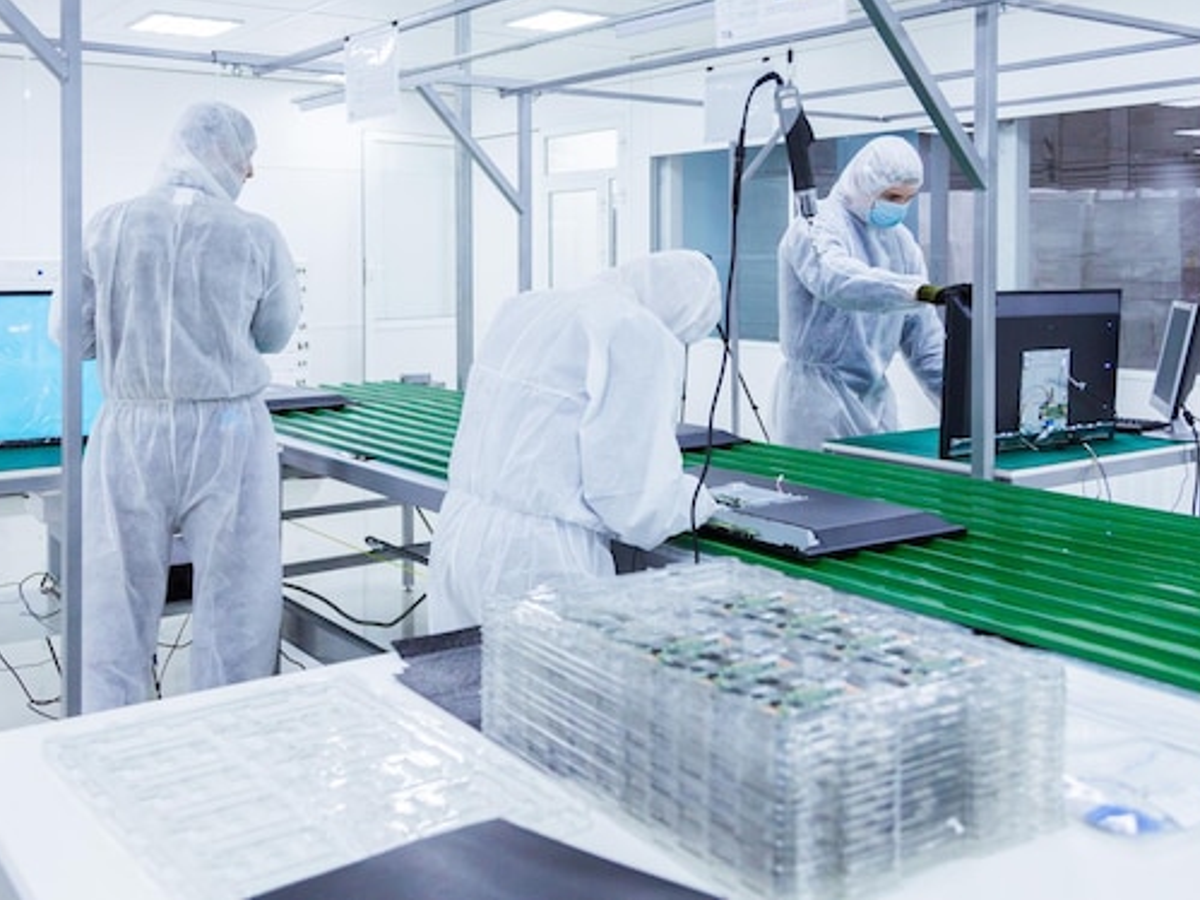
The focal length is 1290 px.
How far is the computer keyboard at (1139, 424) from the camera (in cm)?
339.8
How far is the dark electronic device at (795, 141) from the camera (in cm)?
207.2
